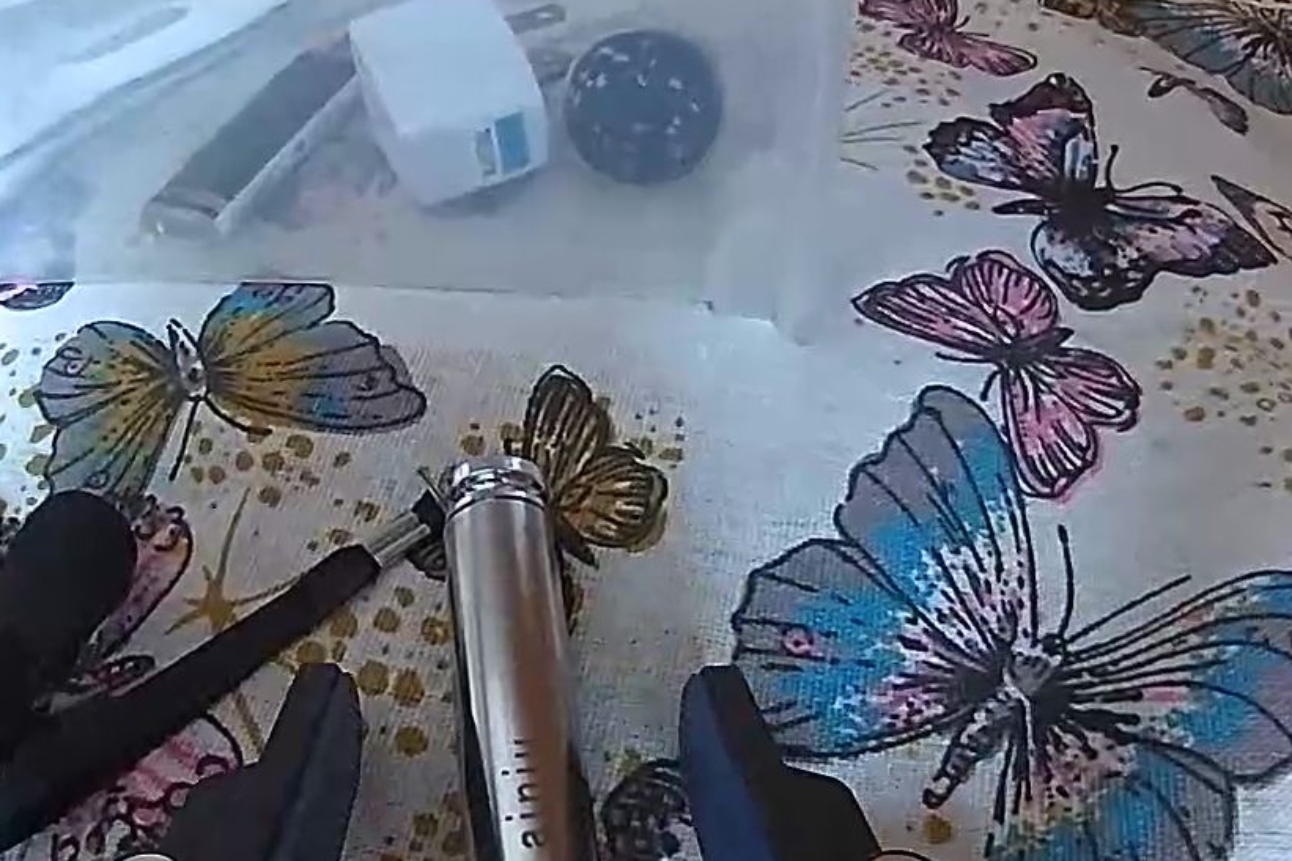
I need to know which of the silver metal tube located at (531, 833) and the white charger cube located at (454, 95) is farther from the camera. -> The white charger cube
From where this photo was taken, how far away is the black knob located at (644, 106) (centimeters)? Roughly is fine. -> About 14cm
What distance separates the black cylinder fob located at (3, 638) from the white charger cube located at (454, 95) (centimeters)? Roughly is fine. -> About 10cm
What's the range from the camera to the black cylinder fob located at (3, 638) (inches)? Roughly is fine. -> About 5in
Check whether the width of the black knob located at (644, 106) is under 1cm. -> Nope
